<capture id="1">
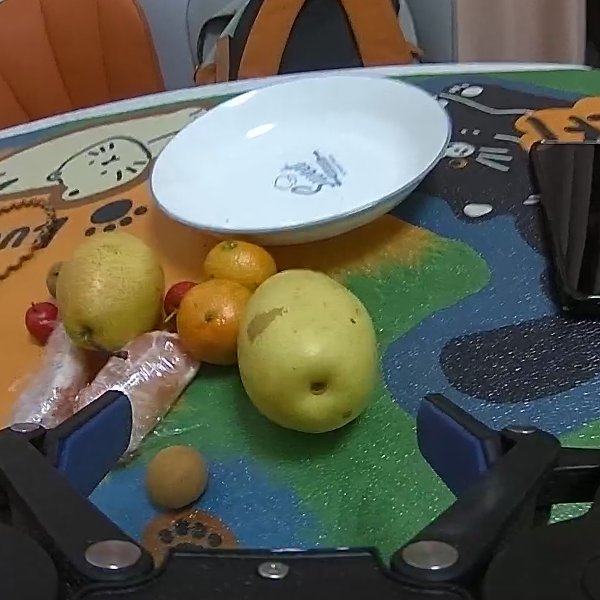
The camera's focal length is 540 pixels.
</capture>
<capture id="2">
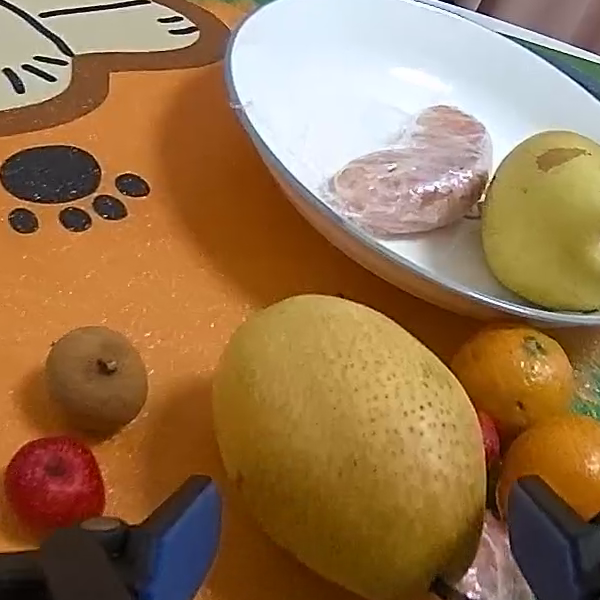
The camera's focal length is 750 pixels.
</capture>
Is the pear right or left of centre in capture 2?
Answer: Right
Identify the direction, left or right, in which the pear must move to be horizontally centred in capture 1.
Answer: Right
